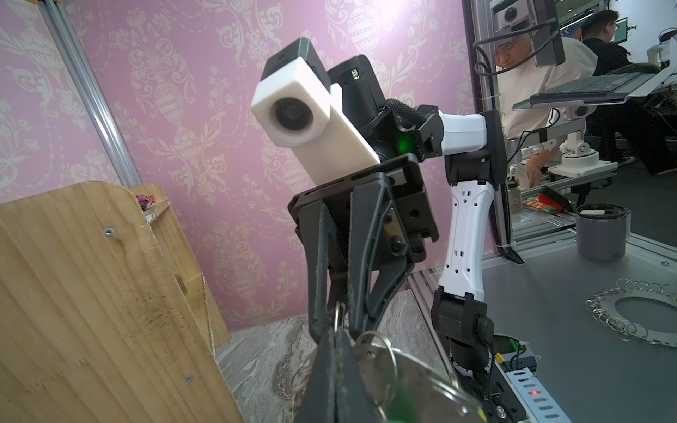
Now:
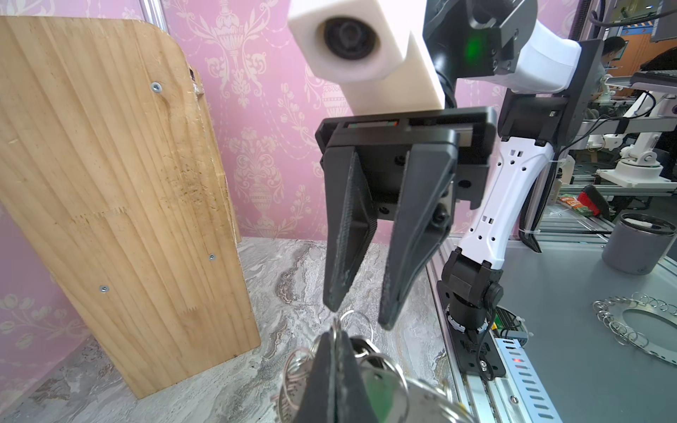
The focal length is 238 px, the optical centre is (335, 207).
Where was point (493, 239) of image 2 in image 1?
[468, 270]
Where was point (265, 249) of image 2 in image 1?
[257, 341]
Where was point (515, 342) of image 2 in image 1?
[526, 371]
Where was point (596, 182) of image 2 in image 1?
[551, 179]
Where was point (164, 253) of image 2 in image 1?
[135, 393]
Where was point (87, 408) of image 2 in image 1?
out of view
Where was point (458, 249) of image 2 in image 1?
[440, 287]
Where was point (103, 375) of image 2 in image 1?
out of view
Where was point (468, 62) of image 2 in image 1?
moved
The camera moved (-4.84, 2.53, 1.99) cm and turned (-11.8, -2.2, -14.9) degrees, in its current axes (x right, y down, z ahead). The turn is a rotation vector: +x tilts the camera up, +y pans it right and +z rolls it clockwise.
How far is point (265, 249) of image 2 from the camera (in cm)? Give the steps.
Same point in image 1: (257, 341)
Lens distortion: small, but non-square pixels can throw off triangulation
Estimated depth ≈ 72.7 cm
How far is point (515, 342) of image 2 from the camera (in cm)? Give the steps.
Same point in image 1: (526, 371)
Lens distortion: small, but non-square pixels can throw off triangulation
Estimated depth ≈ 43.1 cm
